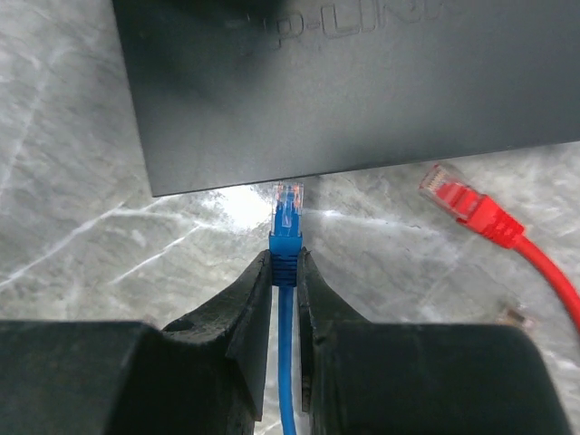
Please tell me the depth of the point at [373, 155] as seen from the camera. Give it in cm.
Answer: 12 cm from the camera.
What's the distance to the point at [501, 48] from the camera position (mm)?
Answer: The camera is 108 mm from the point at [501, 48].
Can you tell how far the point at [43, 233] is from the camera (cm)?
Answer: I'd say 18 cm.
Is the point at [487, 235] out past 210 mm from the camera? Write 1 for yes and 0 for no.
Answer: 0
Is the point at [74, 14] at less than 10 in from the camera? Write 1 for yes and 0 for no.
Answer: 1
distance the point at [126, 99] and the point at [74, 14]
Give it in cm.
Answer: Looks like 4 cm.
